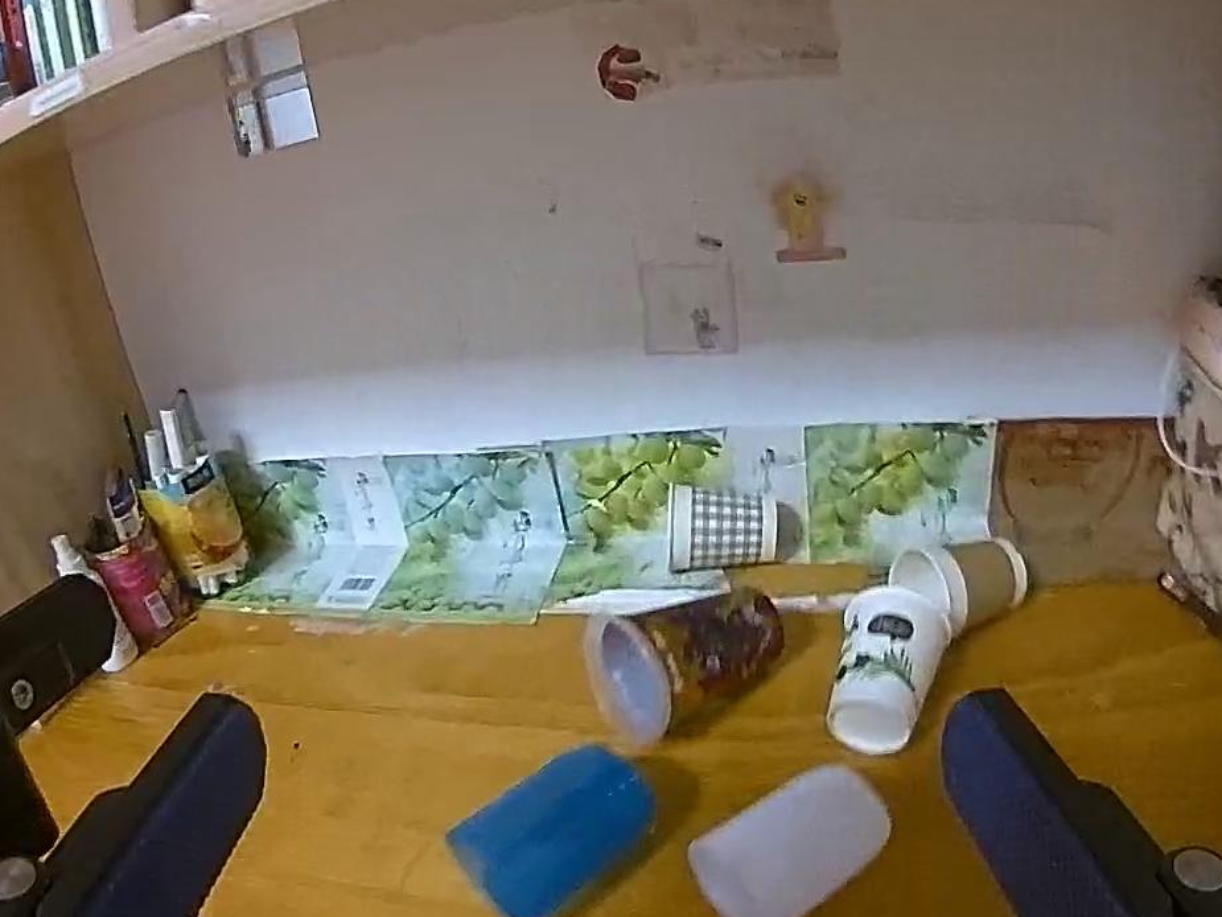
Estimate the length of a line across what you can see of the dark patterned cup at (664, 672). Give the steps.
Actual size ≈ 12.8 cm
Endpoints: (592, 687), (783, 649)
Size in the image = √((783 − 592)² + (687 − 649)²) = 195 px
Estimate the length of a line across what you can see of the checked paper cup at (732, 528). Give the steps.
Actual size ≈ 8.5 cm
Endpoints: (669, 528), (777, 528)
Size in the image = 777 − 669 = 108 px
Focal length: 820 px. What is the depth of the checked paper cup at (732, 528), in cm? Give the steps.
Distance from the camera = focal length × actual size / size in the image = 820 × 8.5 / 108 = 64.5 cm
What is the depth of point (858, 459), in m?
0.631
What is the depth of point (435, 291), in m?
0.630
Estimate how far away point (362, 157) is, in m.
0.585
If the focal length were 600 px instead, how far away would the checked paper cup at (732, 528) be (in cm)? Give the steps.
Distance from the camera = focal length × actual size / size in the image = 600 × 8.5 / 108 = 47.2 cm
